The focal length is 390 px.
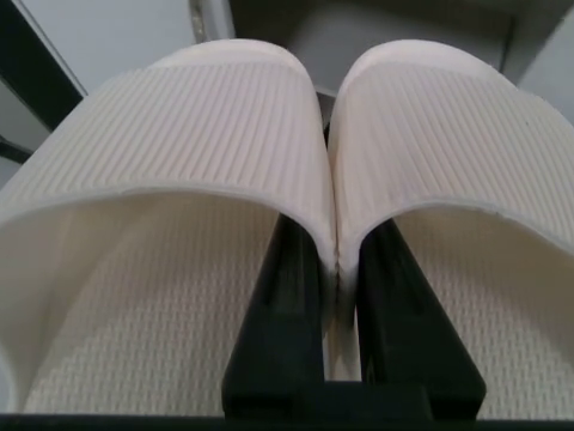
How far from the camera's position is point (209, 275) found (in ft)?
0.701

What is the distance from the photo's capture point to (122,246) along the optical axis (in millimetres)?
222

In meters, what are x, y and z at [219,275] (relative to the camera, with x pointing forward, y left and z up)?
(0.209, 0.035, -0.032)

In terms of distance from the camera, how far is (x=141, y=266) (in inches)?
8.58

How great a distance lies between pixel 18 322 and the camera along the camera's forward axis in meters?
0.190

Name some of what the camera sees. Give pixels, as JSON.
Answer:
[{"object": "cream ribbed foam slippers", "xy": [188, 132]}]

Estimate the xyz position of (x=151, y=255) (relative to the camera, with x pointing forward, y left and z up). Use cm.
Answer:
(22.1, 7.5, -2.2)

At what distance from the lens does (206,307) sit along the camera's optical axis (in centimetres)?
20.8

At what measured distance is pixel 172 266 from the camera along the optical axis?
220 millimetres

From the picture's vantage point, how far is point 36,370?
189 mm

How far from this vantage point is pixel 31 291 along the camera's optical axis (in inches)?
7.38
